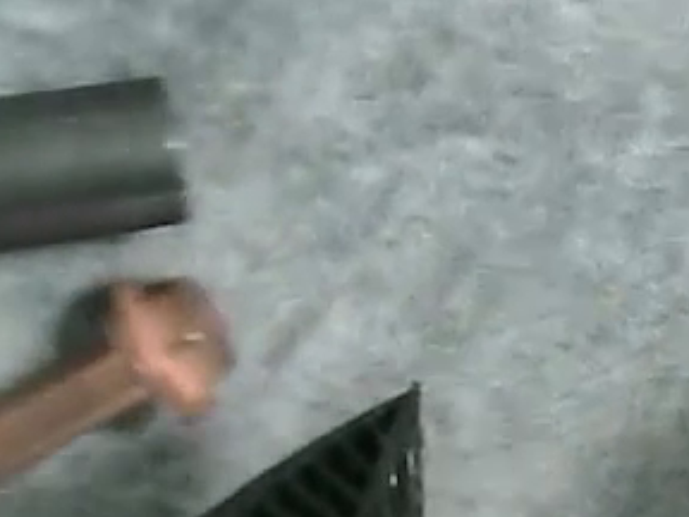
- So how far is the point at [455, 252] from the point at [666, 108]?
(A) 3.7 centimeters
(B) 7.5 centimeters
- A
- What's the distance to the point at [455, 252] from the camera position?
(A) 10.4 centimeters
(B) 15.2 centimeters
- B
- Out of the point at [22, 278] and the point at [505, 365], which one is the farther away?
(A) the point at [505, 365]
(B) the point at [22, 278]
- A
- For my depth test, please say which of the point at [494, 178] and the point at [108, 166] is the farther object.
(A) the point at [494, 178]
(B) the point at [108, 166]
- A
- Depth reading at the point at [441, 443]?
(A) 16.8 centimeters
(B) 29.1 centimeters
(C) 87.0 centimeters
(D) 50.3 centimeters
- A
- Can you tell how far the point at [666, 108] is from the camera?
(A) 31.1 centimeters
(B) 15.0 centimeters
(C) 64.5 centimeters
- B
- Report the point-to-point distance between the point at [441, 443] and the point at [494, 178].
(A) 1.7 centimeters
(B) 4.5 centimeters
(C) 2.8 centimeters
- B
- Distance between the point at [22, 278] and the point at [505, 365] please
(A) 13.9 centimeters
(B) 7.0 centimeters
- B
